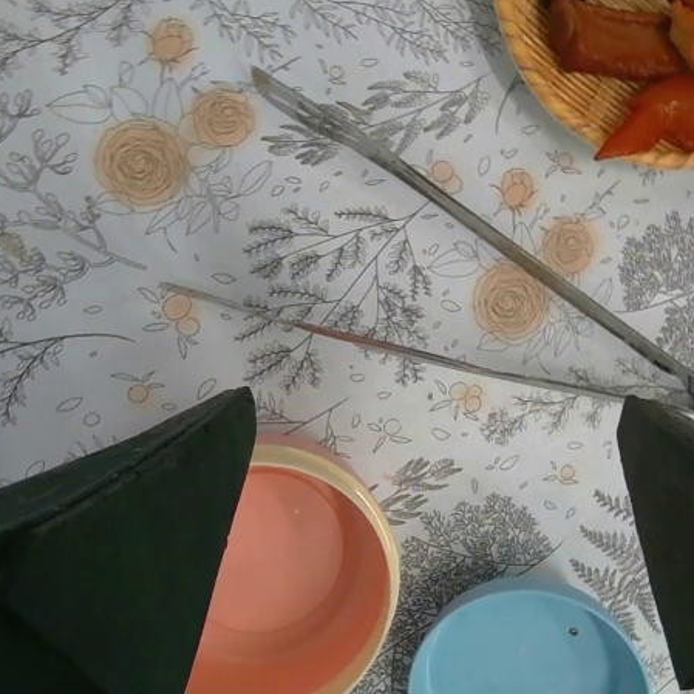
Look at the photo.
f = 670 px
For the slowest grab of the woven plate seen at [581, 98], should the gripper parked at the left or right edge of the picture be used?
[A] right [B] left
B
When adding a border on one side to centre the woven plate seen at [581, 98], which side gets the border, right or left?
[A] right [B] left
A
